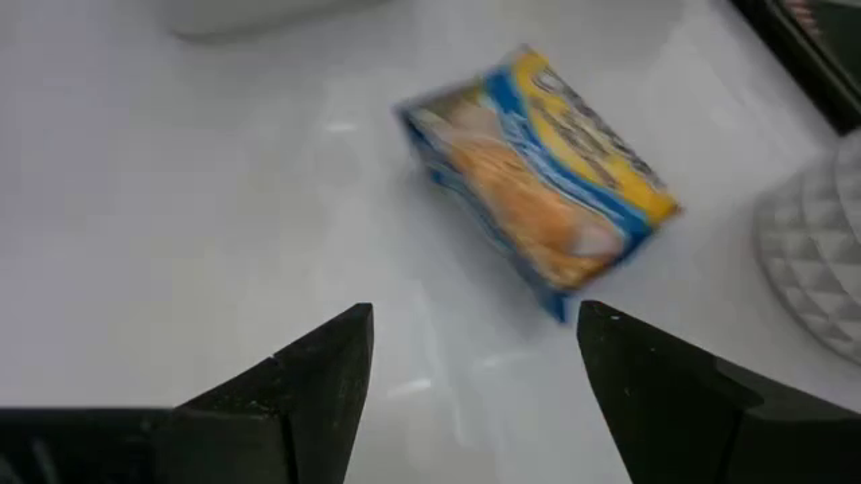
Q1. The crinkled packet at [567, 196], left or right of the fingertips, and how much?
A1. Right 5.5cm

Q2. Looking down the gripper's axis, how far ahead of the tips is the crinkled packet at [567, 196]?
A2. 11.3cm

